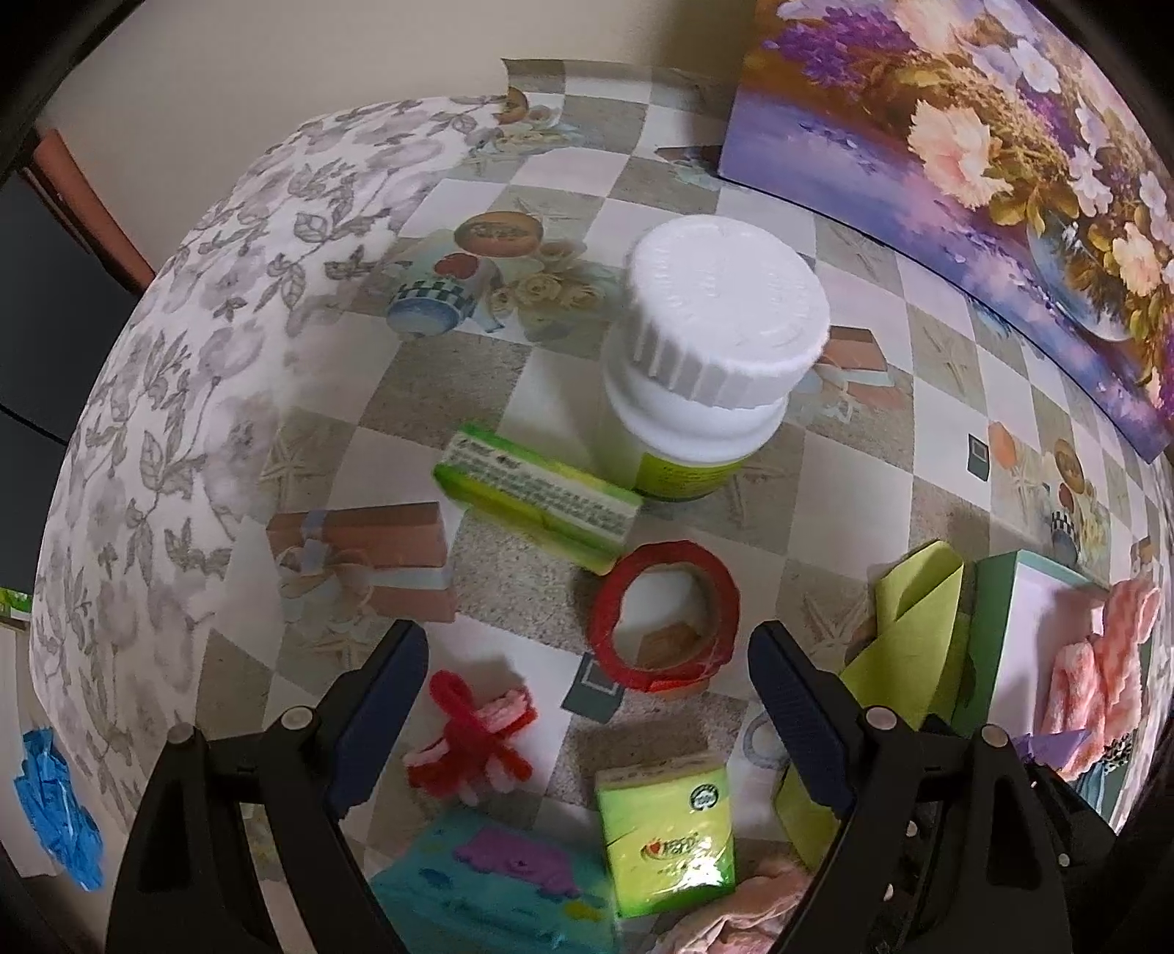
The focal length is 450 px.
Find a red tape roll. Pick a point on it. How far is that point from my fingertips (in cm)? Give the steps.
Where the fingertips would meet: pixel (584, 621), depth ≈ 13.1 cm
Red tape roll: pixel (679, 551), depth ≈ 16.0 cm
Forward = object depth - fingertip depth = 16.0 - 13.1 = 2.9 cm
Right of the fingertips ≈ 3.4 cm
Down from the fingertips ≈ -1.8 cm
Distance = √(forward² + right² + down²) = √(2.9² + 3.4² + (-1.8)²) = 4.8 cm
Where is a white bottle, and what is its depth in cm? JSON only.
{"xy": [727, 319], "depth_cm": 8.5}
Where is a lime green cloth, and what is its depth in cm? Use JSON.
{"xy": [910, 671], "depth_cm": 13.9}
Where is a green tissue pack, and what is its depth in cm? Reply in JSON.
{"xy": [666, 816], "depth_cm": 12.6}
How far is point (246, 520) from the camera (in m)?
0.177
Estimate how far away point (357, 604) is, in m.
0.168
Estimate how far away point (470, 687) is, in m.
0.160
